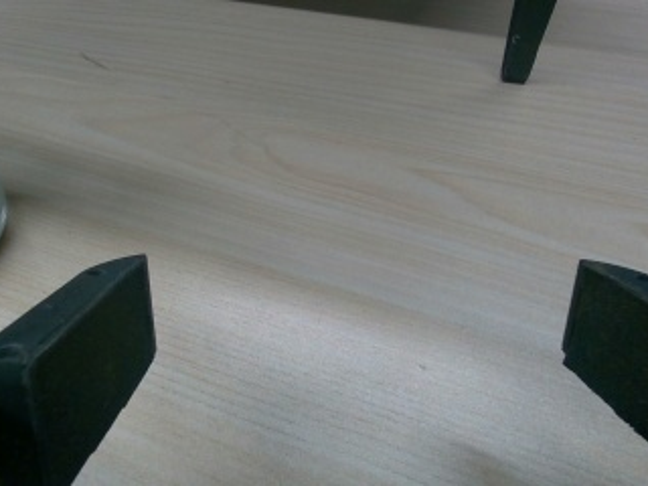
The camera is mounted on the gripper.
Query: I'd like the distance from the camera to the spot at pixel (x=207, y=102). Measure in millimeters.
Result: It's about 316mm away.
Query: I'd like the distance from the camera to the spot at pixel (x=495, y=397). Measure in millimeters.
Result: It's about 170mm away.
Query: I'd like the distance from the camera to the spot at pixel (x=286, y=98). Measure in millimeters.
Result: It's about 317mm away.
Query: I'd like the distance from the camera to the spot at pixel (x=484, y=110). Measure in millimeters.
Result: It's about 304mm away.
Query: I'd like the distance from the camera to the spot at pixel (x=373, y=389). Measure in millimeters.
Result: It's about 172mm away.
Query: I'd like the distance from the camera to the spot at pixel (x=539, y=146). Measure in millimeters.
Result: It's about 276mm away.
